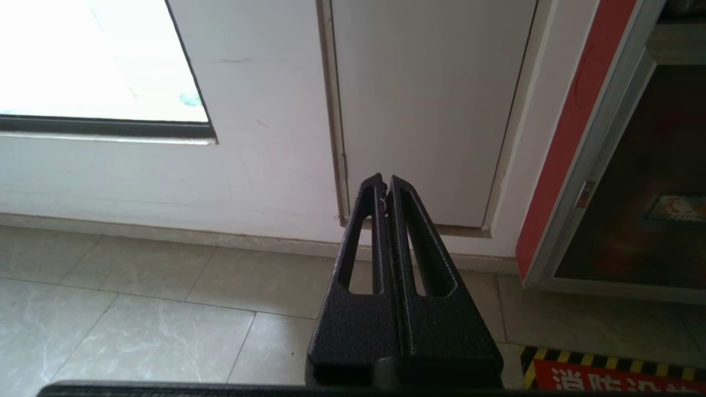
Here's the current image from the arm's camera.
Along the viewing direction, how far away is point x=43, y=122 in centimeters? Answer in a sentence.
=> Point x=43, y=122 lies at roughly 137.4 cm from the camera.
Along the viewing direction, how far away is point x=97, y=64 in centimeters? Answer in a sentence.
=> Point x=97, y=64 lies at roughly 118.7 cm from the camera.
Along the viewing direction, how far away is point x=158, y=58 in centimeters? Answer in a sentence.
=> Point x=158, y=58 lies at roughly 113.3 cm from the camera.
Along the viewing direction, how far away is point x=252, y=312 in centimeters? Answer in a sentence.
=> Point x=252, y=312 lies at roughly 133.5 cm from the camera.
Along the viewing direction, how far away is point x=595, y=327 in centimeters? Answer in a sentence.
=> Point x=595, y=327 lies at roughly 122.1 cm from the camera.
